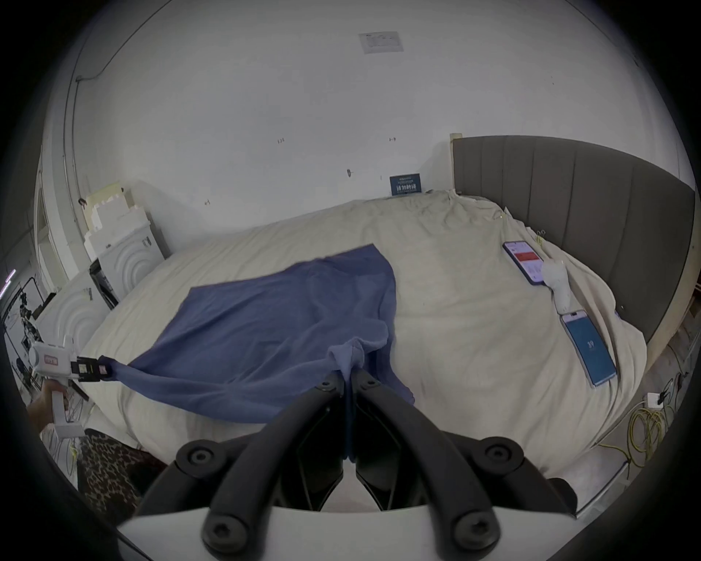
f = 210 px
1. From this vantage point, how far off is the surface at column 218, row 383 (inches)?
Somewhere near 10.6 inches.
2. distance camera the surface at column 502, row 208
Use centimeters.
Somewhere near 57.5 centimeters.
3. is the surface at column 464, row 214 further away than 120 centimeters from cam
no
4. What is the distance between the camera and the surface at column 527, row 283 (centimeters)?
Estimated at 32.7 centimeters.
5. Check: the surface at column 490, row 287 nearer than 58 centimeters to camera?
yes
